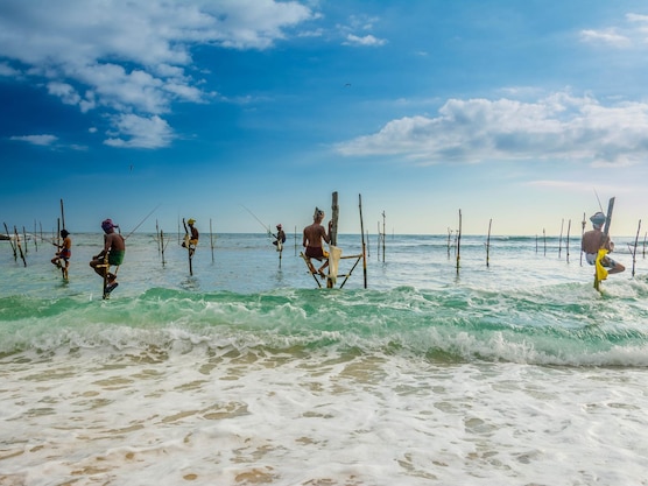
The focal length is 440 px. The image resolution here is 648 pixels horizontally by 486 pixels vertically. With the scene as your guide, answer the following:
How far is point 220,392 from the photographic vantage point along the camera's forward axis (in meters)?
5.53

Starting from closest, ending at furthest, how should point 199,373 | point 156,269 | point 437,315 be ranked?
point 199,373 < point 437,315 < point 156,269

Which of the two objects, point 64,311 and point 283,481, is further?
point 64,311

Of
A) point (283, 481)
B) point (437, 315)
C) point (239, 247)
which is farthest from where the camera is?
point (239, 247)

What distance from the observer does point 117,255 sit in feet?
42.0

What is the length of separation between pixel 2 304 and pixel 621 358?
46.6 feet

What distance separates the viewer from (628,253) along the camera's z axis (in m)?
50.4

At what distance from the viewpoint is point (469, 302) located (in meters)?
12.1

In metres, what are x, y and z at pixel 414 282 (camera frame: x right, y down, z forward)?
(4.08, 1.80, 19.84)

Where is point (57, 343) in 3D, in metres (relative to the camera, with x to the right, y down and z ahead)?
(-4.98, 1.88, 8.18)

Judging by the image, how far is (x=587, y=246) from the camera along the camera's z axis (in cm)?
1364

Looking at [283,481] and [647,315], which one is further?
[647,315]

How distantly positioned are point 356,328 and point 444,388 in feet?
10.6

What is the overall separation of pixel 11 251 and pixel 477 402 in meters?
51.4

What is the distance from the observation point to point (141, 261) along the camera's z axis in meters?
32.5

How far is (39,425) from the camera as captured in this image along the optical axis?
430cm

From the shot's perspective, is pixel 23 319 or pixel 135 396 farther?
pixel 23 319

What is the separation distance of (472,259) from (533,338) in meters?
31.1

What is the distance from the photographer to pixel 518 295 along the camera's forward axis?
1336 centimetres

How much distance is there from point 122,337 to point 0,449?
4782mm

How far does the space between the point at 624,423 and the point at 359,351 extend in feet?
13.6

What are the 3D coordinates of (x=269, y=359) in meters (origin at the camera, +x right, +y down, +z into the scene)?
(-0.92, 1.97, 7.40)

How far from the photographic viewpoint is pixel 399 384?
6002 mm
